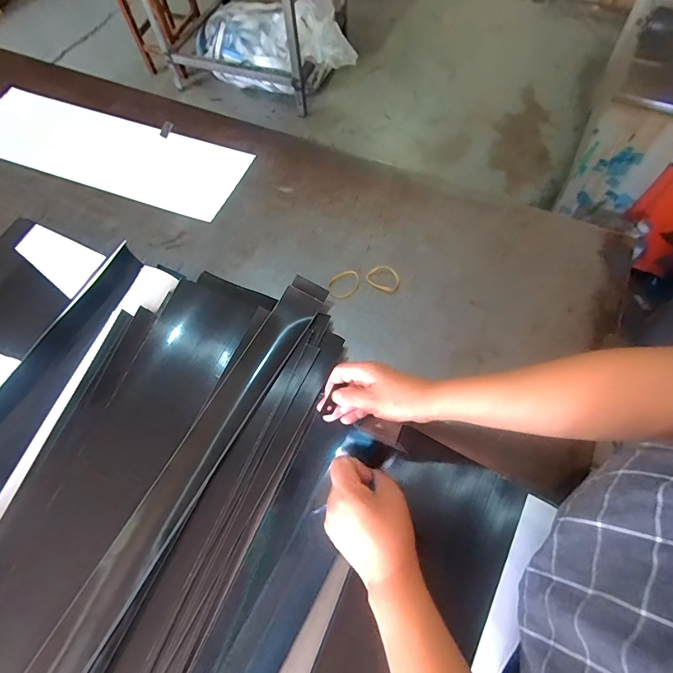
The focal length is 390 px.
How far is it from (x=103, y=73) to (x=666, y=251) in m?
2.726

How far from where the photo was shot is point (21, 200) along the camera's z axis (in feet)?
2.207

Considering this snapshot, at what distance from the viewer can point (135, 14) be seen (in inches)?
65.22

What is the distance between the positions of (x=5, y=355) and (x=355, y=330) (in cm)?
49.0

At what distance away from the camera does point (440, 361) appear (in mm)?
539

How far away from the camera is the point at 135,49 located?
2095mm

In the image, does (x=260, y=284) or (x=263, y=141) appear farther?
(x=263, y=141)

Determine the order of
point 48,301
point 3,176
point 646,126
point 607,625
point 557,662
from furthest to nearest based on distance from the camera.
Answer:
point 646,126
point 3,176
point 48,301
point 557,662
point 607,625

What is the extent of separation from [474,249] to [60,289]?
0.632 m

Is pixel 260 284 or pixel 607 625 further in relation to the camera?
pixel 260 284

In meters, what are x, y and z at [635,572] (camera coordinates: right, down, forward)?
(0.167, 0.131, 0.217)

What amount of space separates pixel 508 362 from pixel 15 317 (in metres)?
0.706

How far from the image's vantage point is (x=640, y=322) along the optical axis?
1344mm

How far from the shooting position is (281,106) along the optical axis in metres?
1.856

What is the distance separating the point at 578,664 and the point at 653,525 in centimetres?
9.2

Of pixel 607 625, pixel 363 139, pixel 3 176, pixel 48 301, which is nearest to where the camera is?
pixel 607 625

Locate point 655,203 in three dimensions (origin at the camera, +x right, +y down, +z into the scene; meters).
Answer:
(0.960, -0.400, 1.173)

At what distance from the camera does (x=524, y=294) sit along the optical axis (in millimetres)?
575

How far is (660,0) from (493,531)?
1756 mm

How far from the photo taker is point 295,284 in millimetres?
562

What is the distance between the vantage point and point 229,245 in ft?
2.087

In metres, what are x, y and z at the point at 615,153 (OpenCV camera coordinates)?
(0.799, -0.524, 1.118)

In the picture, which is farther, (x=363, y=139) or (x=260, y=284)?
(x=363, y=139)
